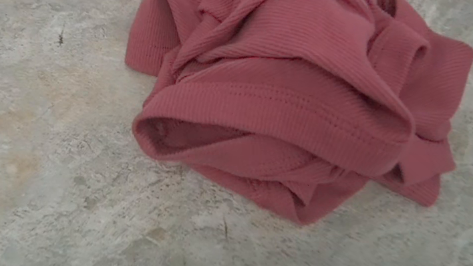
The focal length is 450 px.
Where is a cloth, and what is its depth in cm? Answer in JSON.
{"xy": [303, 100], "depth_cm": 17.4}
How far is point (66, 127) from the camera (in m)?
0.241
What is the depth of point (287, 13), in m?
0.184
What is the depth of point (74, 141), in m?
0.235
